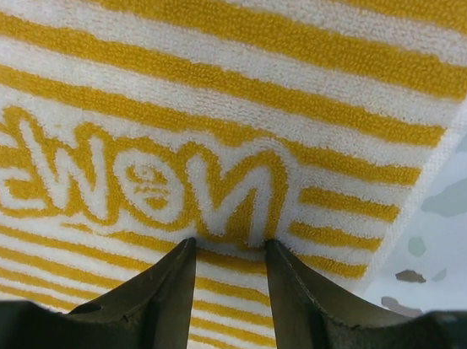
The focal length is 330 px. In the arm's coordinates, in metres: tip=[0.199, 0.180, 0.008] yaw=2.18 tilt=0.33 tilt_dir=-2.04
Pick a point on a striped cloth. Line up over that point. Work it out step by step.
Striped cloth: at (128, 126)
Spot straight below the gripper: (232, 242)
Error right in the image ≈ -0.039 m
Error up in the image ≈ 0.054 m
Image right, in the arm's axes = (cos(yaw), sin(yaw)) = (cos(2.18), sin(2.18)) = (-0.572, 0.820)
Image up, in the arm's axes = (-sin(yaw), cos(yaw)) = (-0.820, -0.572)
Move = error right * image right + error up * image up = -0.039 * (-0.572, 0.820) + 0.054 * (-0.820, -0.572) = (-0.022, -0.063) m
New position = tip + move = (0.199, 0.180) + (-0.022, -0.063) = (0.177, 0.117) m
Length of the move = sqrt((-0.022)^2 + (-0.063)^2) = 0.067 m
Lined up already (within 0.02 m)? 0.067 >= 0.02, so no
